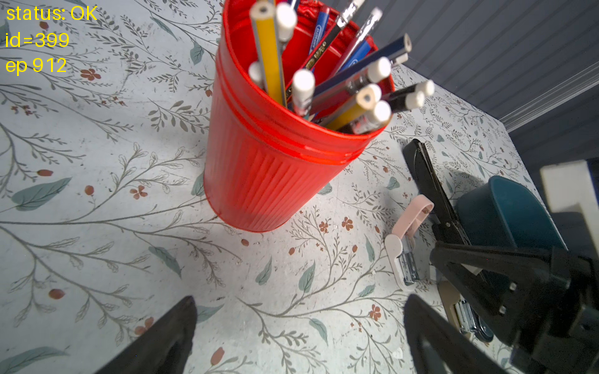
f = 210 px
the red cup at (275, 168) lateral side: left
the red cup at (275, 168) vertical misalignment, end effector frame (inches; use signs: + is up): +2
